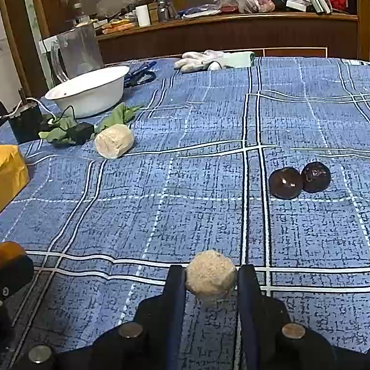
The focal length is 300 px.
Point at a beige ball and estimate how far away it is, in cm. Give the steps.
Location: (211, 278)
Opposite edges: (195, 296), (226, 256)
Size in the image = sqrt((226 - 195)^2 + (296 - 256)^2) = 51 px
Real size ≈ 2.0 cm
Depth = focal length * real size / size in the image = 300 * 2.0 / 51 = 11.8 cm
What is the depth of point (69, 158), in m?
0.329
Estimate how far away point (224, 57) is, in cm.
54.2
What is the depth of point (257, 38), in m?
0.811
